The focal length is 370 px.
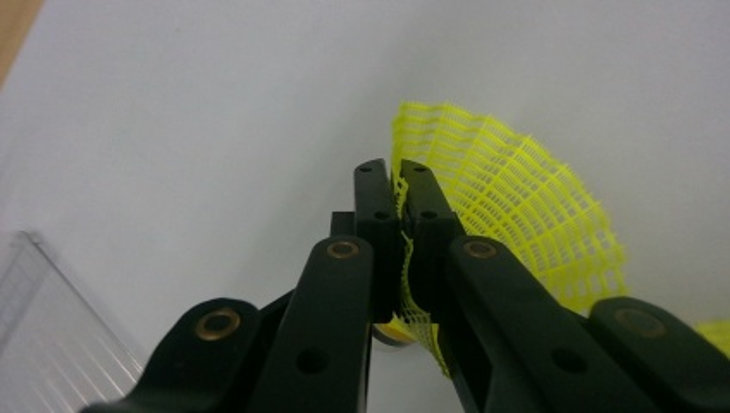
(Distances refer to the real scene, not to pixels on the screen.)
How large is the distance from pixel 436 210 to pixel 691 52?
104mm

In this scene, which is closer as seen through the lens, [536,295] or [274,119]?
[536,295]

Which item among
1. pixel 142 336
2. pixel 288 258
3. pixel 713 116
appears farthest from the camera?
pixel 142 336

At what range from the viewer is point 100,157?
0.622 feet

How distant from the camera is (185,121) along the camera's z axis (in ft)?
0.572

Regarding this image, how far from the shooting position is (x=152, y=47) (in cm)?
18.0

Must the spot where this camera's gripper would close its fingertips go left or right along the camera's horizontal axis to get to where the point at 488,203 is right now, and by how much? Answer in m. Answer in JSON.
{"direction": "right", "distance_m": 0.031}

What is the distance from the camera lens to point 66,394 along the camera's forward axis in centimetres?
19.5

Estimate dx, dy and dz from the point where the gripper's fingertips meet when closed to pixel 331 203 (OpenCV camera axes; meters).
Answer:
(-0.024, -0.007, 0.040)

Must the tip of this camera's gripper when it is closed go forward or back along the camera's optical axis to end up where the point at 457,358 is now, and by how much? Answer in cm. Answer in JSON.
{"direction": "back", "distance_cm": 3.7}

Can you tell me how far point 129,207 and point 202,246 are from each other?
0.155ft

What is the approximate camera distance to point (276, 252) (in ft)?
0.525

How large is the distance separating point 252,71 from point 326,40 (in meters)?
0.036

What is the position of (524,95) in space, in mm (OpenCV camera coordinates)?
(57, -39, 131)

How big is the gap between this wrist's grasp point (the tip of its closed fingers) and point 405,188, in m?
0.016

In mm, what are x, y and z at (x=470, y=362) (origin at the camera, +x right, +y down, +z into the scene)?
(20, 30, 70)

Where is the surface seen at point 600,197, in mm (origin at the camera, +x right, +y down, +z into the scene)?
(78, -3, 121)

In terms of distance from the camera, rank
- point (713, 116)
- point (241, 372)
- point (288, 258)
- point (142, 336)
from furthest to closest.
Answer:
point (142, 336)
point (288, 258)
point (713, 116)
point (241, 372)

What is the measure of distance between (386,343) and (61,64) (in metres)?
0.221

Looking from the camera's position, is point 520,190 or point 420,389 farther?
point 420,389

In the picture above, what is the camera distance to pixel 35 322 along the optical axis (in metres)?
0.201

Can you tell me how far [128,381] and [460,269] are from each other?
0.621 feet

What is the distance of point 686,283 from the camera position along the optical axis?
0.385ft

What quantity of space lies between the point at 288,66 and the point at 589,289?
139 mm

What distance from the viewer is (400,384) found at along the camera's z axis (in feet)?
0.472

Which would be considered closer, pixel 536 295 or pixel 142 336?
pixel 536 295

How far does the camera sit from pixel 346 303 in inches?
2.42
